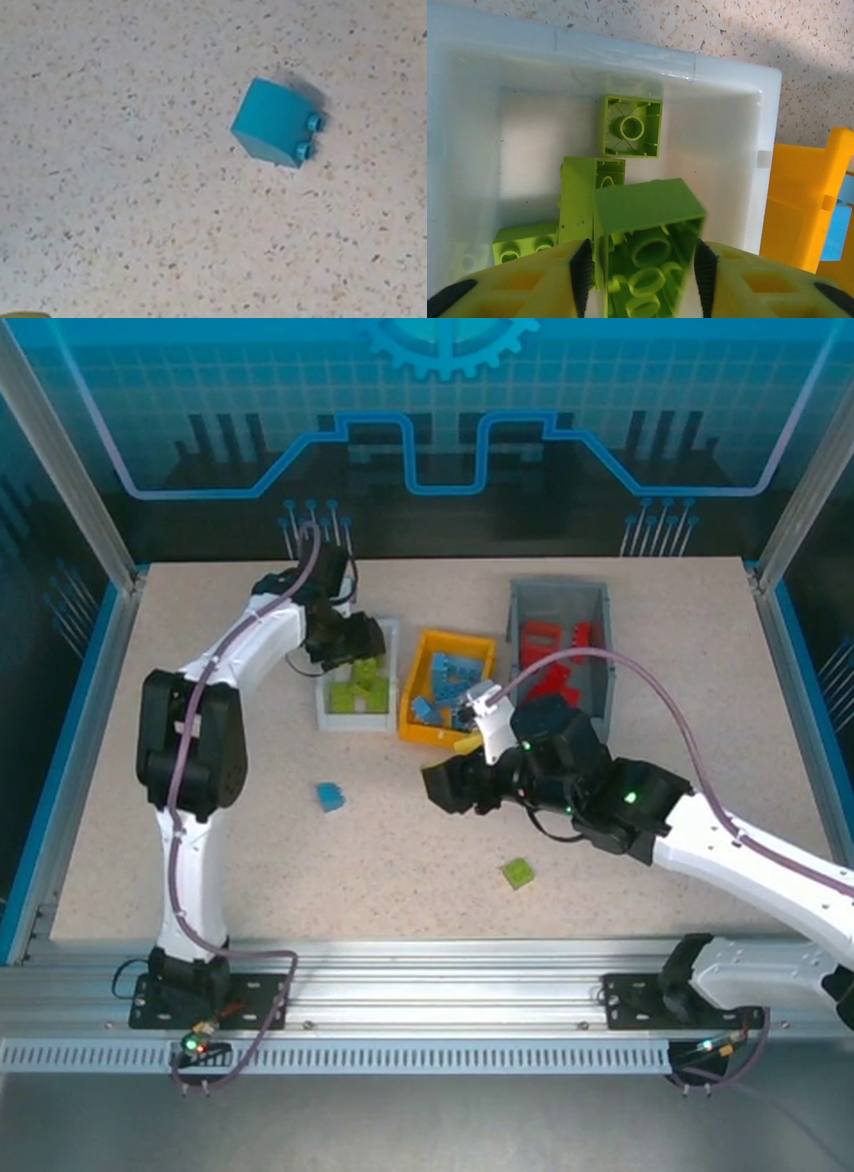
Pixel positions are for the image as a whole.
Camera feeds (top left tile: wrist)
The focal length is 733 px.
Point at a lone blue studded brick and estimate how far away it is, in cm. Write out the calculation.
Location: (274, 122)
Opposite edges: (240, 104), (316, 135)
Size in the image = √((316 − 240)² + (135 − 104)²) = 82 px
Actual size ≈ 4.3 cm
Distance from the camera = focal length × actual size / size in the image = 733 × 4.3 / 82 = 38.4 cm
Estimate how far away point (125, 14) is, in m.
0.47
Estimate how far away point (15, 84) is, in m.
0.47
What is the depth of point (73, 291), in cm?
37.9
